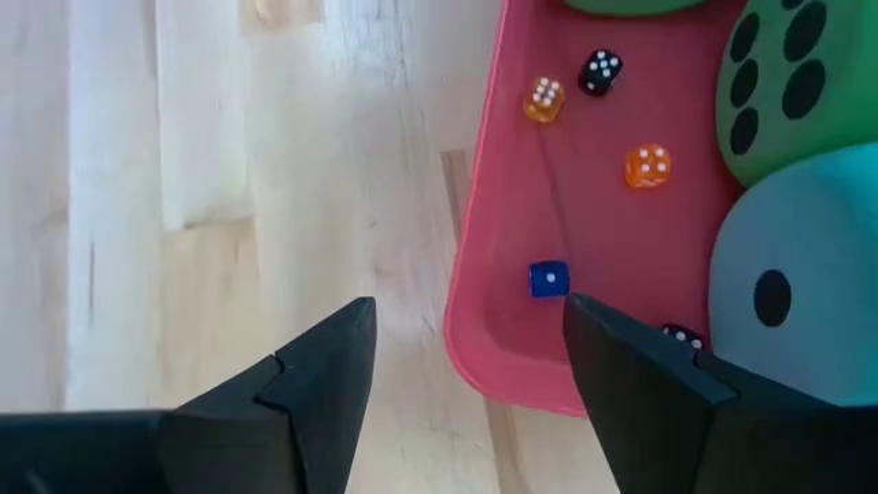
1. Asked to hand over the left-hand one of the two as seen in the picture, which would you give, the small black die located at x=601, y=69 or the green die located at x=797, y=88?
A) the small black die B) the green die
A
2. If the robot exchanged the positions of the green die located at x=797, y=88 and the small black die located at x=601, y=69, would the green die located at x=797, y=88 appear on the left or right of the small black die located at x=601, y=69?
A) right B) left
B
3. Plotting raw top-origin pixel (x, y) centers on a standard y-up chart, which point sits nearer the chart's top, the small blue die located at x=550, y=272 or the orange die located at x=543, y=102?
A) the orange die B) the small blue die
B
